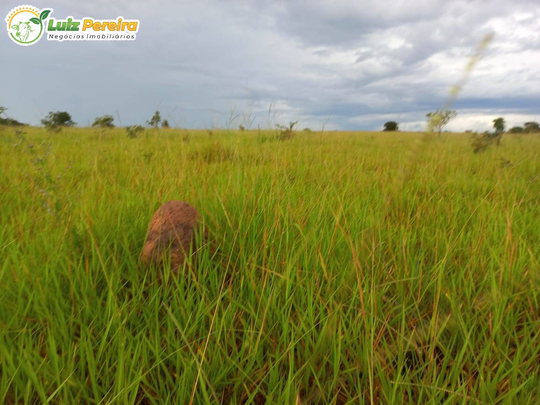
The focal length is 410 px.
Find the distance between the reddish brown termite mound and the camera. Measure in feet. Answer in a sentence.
It's 9.7 ft away.
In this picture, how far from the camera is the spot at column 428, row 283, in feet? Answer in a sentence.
The spot at column 428, row 283 sits about 9.2 ft away.
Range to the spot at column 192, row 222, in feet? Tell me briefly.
Somewhere near 10.1 ft.
